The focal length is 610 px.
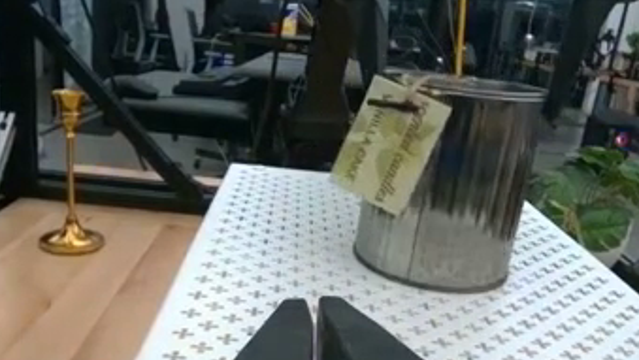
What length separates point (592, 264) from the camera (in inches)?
12.71

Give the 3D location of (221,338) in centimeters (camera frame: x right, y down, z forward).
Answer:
(-3.6, 5.8, 21.7)

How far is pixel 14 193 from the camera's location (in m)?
0.748

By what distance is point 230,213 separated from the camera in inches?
13.92

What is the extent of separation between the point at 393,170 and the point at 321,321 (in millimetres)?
172

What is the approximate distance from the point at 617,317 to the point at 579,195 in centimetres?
44.4

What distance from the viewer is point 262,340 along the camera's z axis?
0.084 metres

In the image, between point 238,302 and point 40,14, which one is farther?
point 40,14

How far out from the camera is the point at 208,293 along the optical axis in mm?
251

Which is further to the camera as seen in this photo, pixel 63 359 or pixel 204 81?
pixel 204 81

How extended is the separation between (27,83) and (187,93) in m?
0.575

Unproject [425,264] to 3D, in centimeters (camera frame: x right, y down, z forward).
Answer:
(4.6, 3.8, 27.3)

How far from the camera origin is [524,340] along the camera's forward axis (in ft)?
0.790

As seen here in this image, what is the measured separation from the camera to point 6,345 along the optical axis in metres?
0.430

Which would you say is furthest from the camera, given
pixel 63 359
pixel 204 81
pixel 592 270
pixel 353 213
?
pixel 204 81

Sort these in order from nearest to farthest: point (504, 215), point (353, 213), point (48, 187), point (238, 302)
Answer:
point (238, 302), point (504, 215), point (353, 213), point (48, 187)

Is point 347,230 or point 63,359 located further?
point 63,359

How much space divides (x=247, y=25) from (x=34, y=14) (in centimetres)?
288.9

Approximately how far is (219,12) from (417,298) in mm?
3471

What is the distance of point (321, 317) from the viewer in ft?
0.315

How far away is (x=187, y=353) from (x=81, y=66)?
608 mm

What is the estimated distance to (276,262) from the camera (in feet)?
0.945

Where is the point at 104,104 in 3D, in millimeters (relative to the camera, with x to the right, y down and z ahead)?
(-266, -93, 736)
